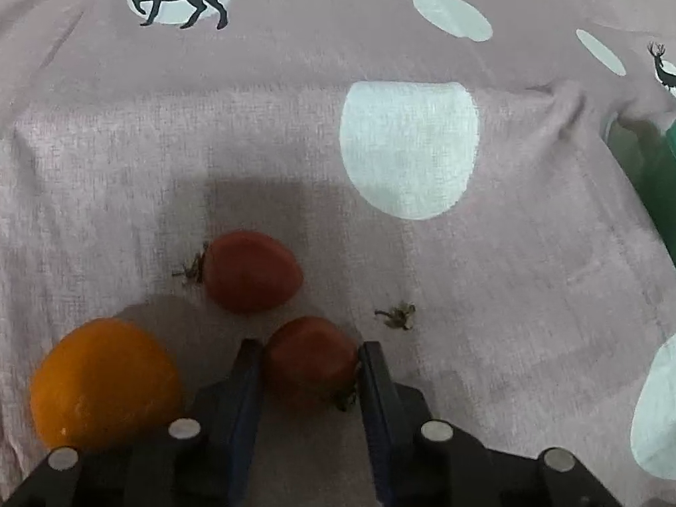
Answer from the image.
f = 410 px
**If the camera fired its flash, would the small dried stem near (397, 316) catch less of that light than the orange near (105, 391)?**
Yes

**To stop the small dried stem near (397, 316) from being pushed sideways into the orange near (105, 391), which side of the small dried stem near (397, 316) should a stopper go on, right or left, as the camera sees it?**
Left

**If I drag the orange near (105, 391) straight toward the red tomato near (311, 359), which way does it move in the image, right or left?**
Right

**With two side-by-side cameras at this spot, which would have the bigger pixel offset between views: the orange near (105, 391) or the small dried stem near (397, 316)?**
The orange

